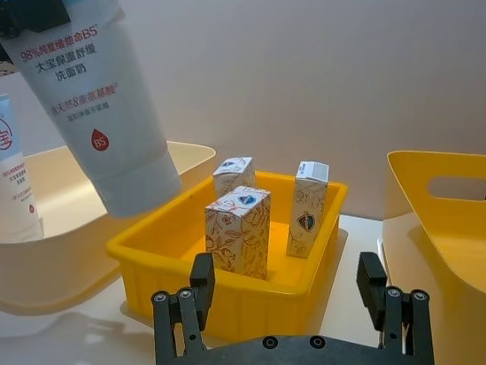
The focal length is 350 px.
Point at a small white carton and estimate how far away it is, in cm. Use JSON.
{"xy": [312, 178], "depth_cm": 37.1}
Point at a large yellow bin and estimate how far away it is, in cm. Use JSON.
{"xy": [473, 252], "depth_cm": 43.9}
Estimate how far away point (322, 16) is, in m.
0.447
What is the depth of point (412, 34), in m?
0.419
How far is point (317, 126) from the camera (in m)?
0.502
